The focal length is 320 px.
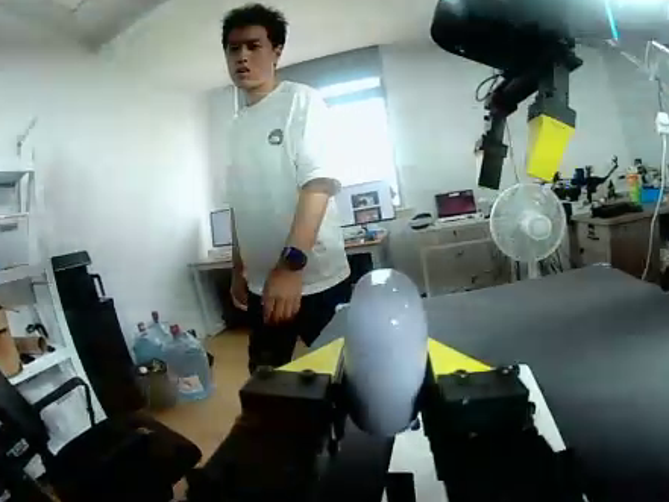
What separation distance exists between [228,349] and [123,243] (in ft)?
3.956

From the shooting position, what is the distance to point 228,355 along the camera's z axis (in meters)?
2.401

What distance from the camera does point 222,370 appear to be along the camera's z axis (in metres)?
2.139

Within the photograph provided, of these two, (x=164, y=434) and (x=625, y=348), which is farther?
(x=164, y=434)

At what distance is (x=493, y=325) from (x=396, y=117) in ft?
8.657

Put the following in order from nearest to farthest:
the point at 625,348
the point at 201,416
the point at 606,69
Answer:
the point at 625,348 → the point at 201,416 → the point at 606,69

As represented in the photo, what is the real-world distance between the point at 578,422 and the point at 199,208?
320.9 centimetres

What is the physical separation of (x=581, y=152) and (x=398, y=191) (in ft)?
6.016

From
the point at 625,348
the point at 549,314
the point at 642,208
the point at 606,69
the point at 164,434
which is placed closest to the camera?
the point at 625,348

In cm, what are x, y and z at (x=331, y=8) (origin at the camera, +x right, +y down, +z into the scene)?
(-9.7, -184.3, 193.9)

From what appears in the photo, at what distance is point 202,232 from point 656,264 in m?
3.586

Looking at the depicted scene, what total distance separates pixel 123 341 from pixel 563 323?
2101 mm

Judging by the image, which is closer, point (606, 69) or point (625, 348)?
point (625, 348)

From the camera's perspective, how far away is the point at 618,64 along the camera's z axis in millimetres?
1794

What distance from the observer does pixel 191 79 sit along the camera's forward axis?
102.74 inches

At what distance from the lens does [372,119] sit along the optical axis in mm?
2837

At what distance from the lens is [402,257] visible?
108.83 inches

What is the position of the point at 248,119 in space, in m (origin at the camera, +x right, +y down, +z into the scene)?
(-0.269, -0.384, 0.874)

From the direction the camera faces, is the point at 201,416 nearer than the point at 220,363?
Yes

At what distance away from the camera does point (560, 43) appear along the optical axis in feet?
0.554

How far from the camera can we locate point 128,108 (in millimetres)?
2061

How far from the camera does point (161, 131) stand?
2463 millimetres

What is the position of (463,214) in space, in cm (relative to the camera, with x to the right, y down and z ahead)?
(100.3, -27.7, 234.0)
